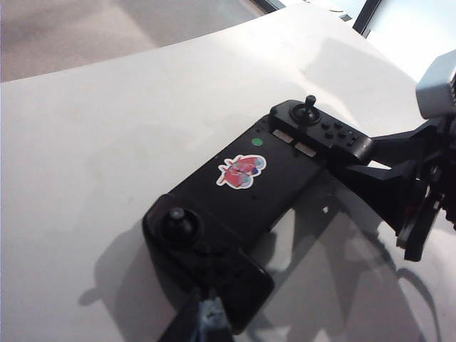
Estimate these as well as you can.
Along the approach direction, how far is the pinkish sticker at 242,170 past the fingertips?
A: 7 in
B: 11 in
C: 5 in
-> A
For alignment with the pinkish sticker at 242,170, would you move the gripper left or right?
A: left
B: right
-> B
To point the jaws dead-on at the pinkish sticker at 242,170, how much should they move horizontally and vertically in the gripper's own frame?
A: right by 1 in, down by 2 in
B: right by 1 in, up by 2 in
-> A
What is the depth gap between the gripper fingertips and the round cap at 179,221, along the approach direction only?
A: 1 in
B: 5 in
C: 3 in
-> B
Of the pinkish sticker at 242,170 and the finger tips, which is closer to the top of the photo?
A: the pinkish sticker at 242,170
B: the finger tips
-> A
